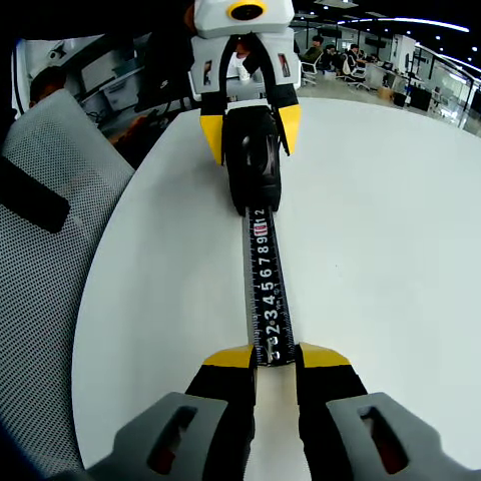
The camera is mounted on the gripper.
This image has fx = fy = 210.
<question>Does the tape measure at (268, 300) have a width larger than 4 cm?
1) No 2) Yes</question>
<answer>1</answer>
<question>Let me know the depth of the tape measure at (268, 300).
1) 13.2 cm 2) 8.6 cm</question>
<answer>1</answer>
